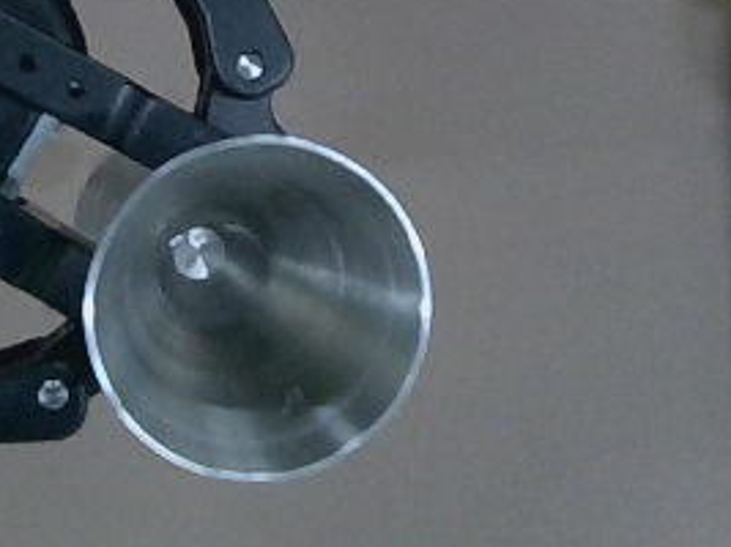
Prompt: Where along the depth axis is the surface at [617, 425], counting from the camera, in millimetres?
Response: 453 millimetres

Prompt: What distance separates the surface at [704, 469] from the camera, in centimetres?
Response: 45.2 centimetres

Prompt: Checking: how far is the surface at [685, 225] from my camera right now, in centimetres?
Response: 46.4 centimetres

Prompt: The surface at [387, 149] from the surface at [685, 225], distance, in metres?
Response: 0.110 metres

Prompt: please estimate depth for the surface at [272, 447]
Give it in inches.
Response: 7.5 inches

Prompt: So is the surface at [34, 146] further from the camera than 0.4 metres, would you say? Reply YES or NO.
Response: NO

